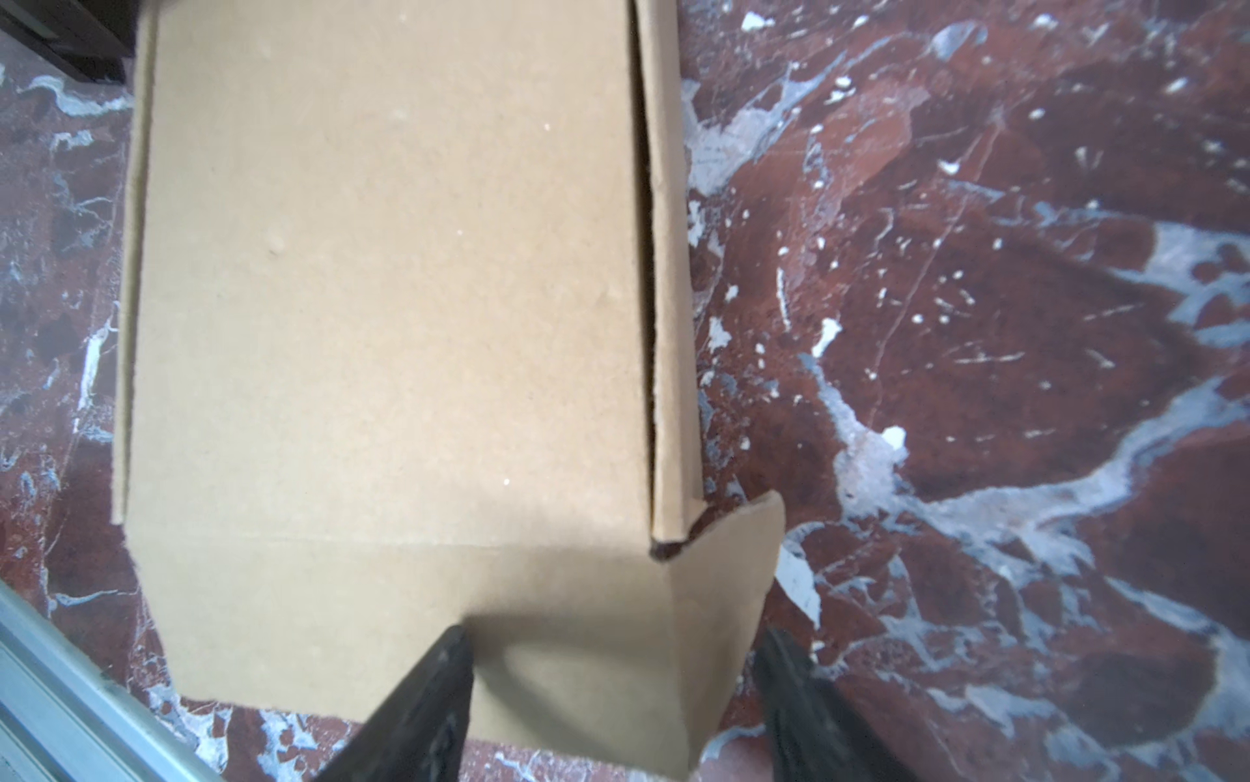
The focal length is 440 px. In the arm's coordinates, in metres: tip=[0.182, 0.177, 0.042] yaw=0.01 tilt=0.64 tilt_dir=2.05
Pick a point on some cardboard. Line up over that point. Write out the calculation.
Cardboard: pixel (405, 444)
Spot straight below the gripper: (603, 646)
Offset right in the picture ≈ -0.042 m
Offset up in the picture ≈ 0.040 m
Picture right, in the arm's axes = (cos(yaw), sin(yaw)) = (cos(0.01), sin(0.01)) = (1.000, 0.010)
Picture up, in the arm's axes = (-sin(yaw), cos(yaw)) = (-0.010, 1.000)
Move = offset right × picture right + offset up × picture up = -0.042 × (1.000, 0.010) + 0.040 × (-0.010, 1.000) = (-0.042, 0.040) m
Goal = tip + move = (0.182, 0.177) + (-0.042, 0.040) = (0.140, 0.217) m
Distance to move = √((-0.042)² + 0.040²) = 0.058 m
Lined up to begin with (within 0.02 m)? 0.058 ≥ 0.02, so no
